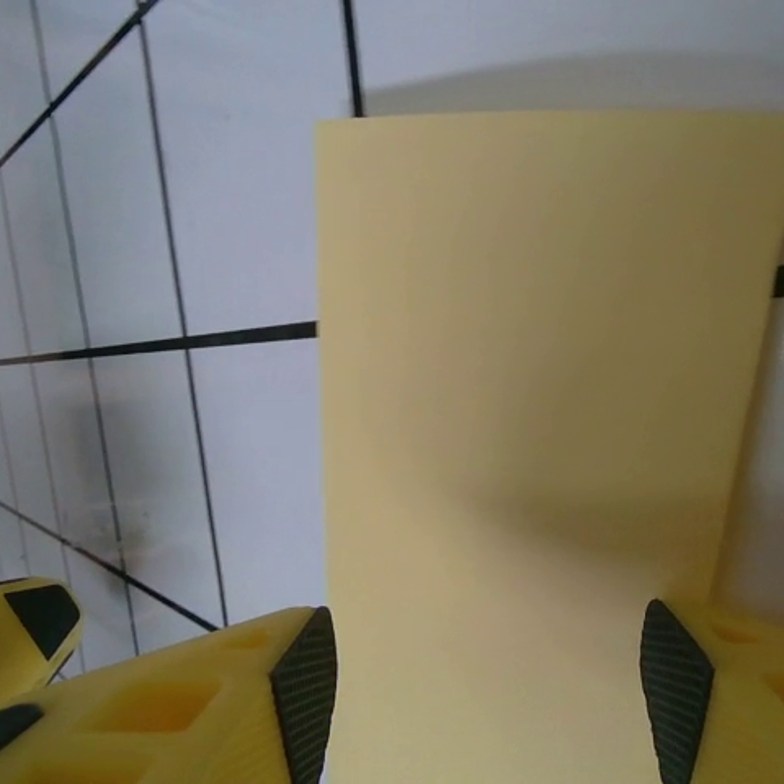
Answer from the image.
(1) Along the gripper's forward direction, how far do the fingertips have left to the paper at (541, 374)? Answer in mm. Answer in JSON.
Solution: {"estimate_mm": 29}
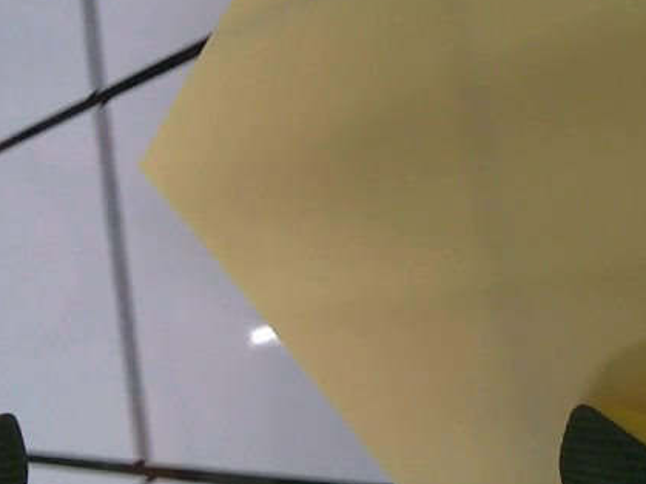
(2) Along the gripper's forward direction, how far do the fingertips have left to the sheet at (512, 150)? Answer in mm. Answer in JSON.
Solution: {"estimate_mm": 27}
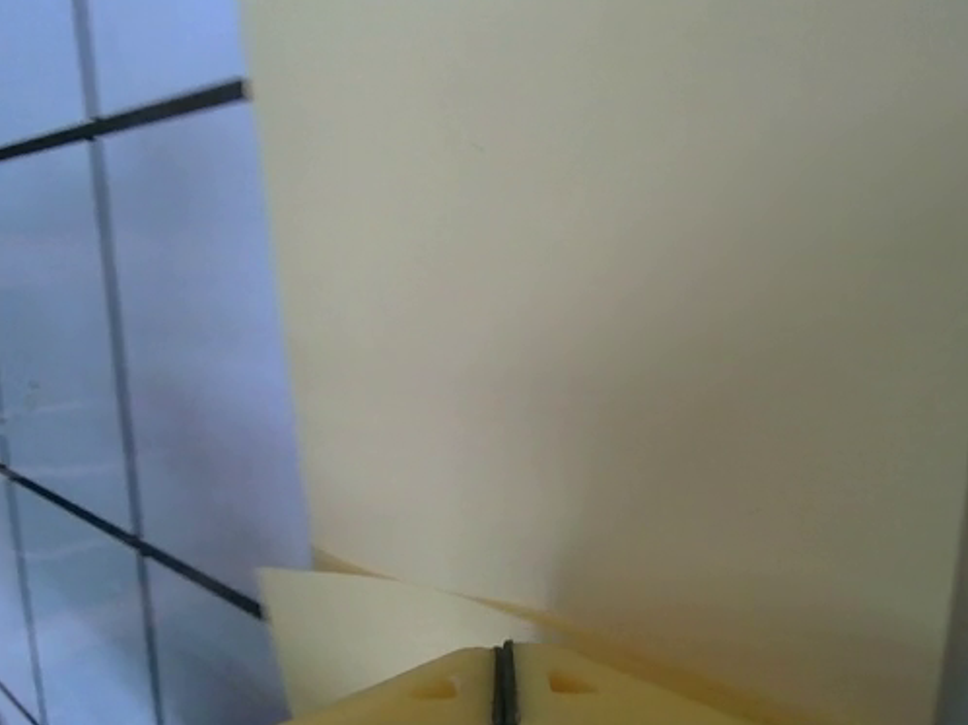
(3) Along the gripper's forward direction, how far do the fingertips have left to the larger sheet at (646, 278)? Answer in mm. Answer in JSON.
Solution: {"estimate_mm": 16}
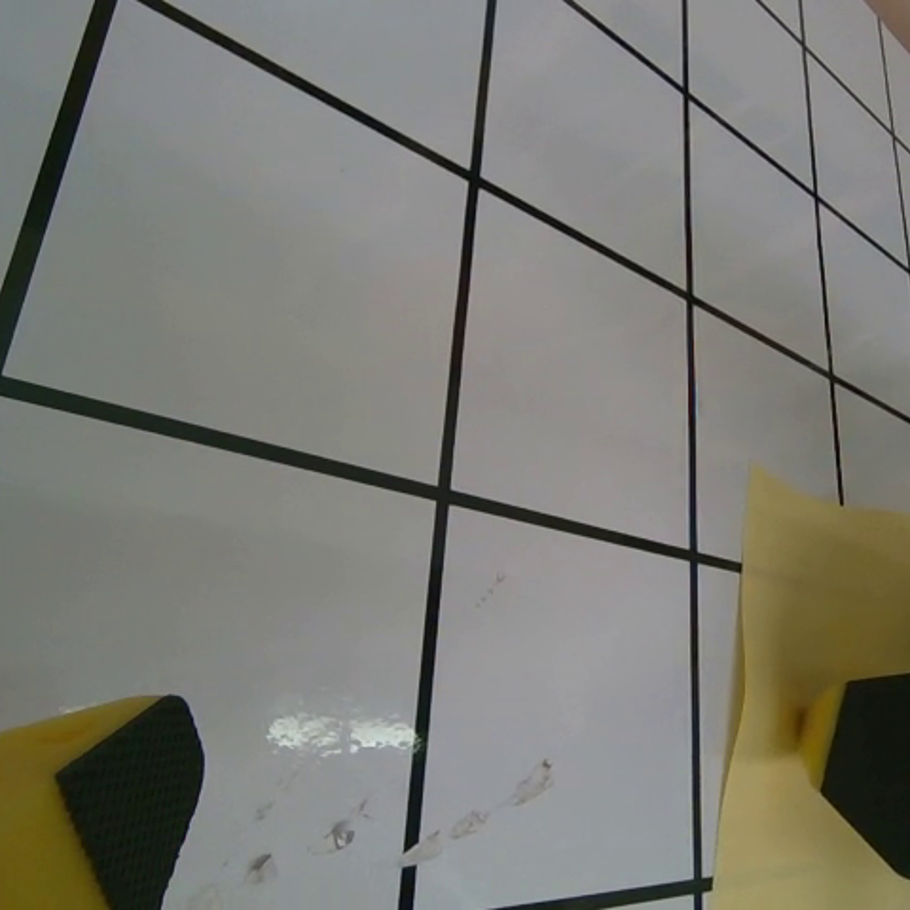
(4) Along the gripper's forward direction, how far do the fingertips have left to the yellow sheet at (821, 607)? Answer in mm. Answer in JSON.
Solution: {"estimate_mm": 173}
